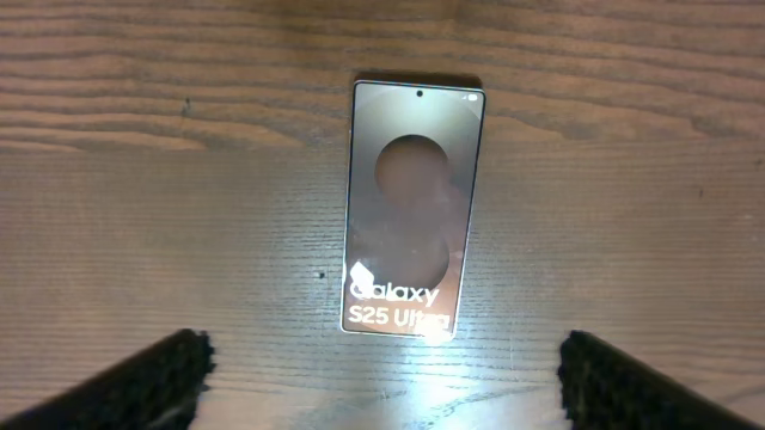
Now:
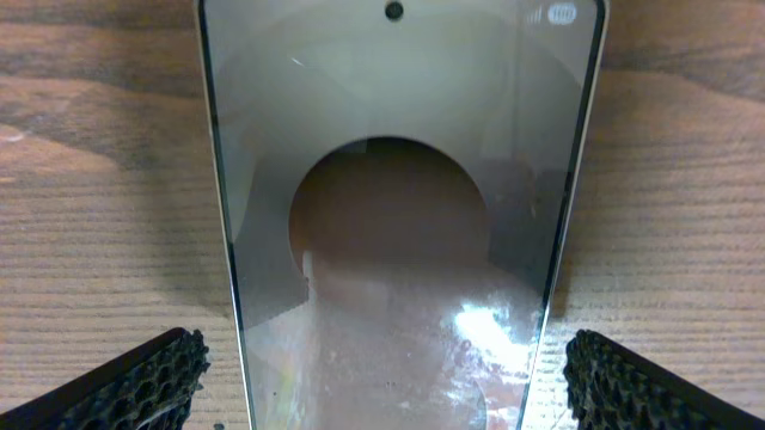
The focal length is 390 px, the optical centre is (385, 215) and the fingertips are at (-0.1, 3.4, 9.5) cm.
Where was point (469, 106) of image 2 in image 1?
[442, 127]
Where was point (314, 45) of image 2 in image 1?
[391, 103]
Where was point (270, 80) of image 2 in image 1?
[372, 113]
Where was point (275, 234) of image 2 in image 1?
[369, 169]
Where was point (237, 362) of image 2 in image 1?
[342, 237]
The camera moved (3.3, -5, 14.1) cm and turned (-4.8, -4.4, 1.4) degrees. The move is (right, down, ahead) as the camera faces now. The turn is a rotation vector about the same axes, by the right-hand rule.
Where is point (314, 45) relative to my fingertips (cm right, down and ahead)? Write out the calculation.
In image 1: (391, 103)
Lens distortion: small
Corrected for the turn = (391, 103) rotated by (4.8, 4.4, -1.4) degrees = (418, 66)
Parallax in x = 418 - 314 = 104 px
Pixels from centre = 418 - 385 = 33 px
Depth = (focal length * move right - pixels from centre * move ahead) / parallax = (390 * 3.3 - 33 * 14.1) / 104 = (1287 - 465.3) / 104 = 821.7 / 104 = 7.9 cm
Right of the camera = (x - centre x) * depth / focal length = (314 - 385) * 7.9 / 390 = -1.4 cm
Down from the camera = (y - centre y) * depth / focal length = (45 - 215) * 7.9 / 390 = -3.4 cm
Offset = (right, down, depth) - fingertips = (-1.4, -3.4, 7.9) - (-0.1, 3.4, 9.5) = (-1.3, -6.8, -1.6) cm
Is that point where the fingertips would close? no
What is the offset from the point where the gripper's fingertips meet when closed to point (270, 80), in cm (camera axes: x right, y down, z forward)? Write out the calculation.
In image 1: (372, 113)
Lens distortion: small
Corrected for the turn = (372, 113) rotated by (4.8, 4.4, -1.4) degrees = (399, 77)
Parallax in x = 399 - 270 = 129 px
Pixels from centre = 399 - 385 = 14 px
Depth = (focal length * move right - pixels from centre * move ahead) / parallax = (390 * 3.3 - 14 * 14.1) / 129 = (1287 - 197.4) / 129 = 1089.6 / 129 = 8.4 cm
Right of the camera = (x - centre x) * depth / focal length = (270 - 385) * 8.4 / 390 = -2.5 cm
Down from the camera = (y - centre y) * depth / focal length = (80 - 215) * 8.4 / 390 = -2.9 cm
Offset = (right, down, depth) - fingertips = (-2.5, -2.9, 8.4) - (-0.1, 3.4, 9.5) = (-2.4, -6.3, -1.1) cm
Is that point where the fingertips would close? no
